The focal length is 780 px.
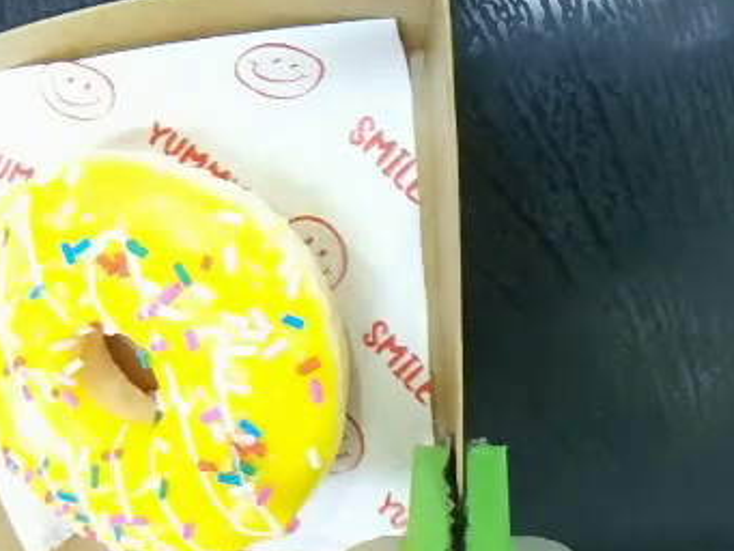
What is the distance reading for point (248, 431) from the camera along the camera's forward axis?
0.474 feet

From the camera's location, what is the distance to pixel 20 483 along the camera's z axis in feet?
0.60

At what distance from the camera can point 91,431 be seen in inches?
6.05

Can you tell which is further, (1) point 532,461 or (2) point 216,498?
(1) point 532,461

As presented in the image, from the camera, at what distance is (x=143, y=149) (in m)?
0.15

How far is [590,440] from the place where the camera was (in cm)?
19.1

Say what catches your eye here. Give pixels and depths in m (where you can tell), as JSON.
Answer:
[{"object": "filled carton", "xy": [186, 22], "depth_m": 0.146}, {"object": "liner paper", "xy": [272, 69], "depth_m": 0.142}, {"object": "yellow donut", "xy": [149, 362]}]

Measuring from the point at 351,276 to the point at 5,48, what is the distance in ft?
0.30

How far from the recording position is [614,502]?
0.20 meters

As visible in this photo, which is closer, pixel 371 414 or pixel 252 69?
pixel 252 69

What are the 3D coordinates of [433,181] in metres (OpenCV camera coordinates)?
(0.012, -0.018, 0.146)

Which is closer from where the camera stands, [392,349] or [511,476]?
[392,349]

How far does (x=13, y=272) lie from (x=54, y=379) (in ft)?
0.08

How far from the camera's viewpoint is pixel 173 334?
0.463 feet

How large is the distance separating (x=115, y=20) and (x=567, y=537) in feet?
0.57

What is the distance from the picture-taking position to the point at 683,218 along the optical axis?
0.542ft

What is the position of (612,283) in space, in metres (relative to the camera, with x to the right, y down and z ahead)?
(0.056, 0.002, 0.174)

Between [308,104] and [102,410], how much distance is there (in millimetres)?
74
